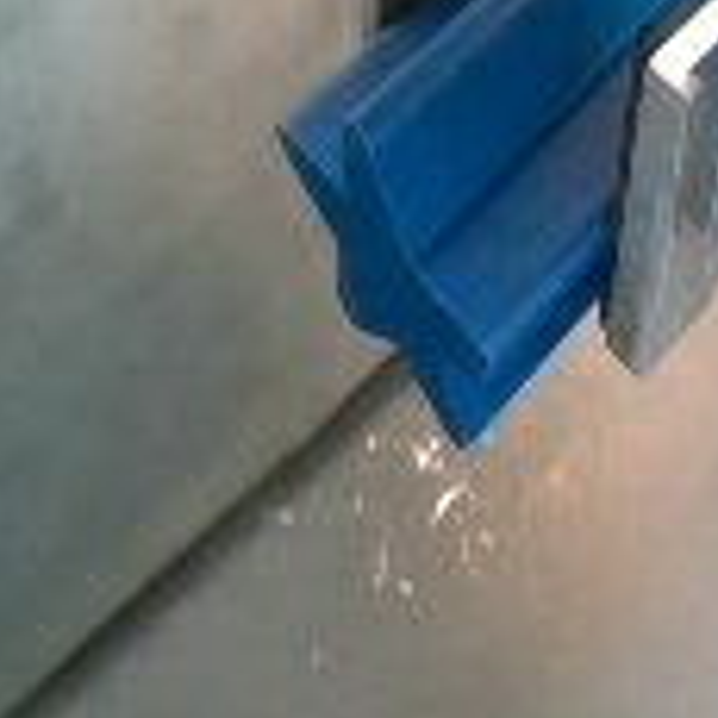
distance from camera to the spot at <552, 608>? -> About 290 millimeters from the camera.
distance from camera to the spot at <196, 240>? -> About 302 millimeters from the camera.
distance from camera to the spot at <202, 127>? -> About 302 millimeters from the camera.
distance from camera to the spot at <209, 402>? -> About 303 millimeters from the camera.
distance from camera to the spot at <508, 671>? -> About 283 millimeters from the camera.
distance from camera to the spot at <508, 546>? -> About 301 millimeters from the camera.
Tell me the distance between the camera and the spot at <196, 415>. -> Depth: 302 millimeters.
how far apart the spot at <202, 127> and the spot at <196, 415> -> Looks like 65 millimeters.
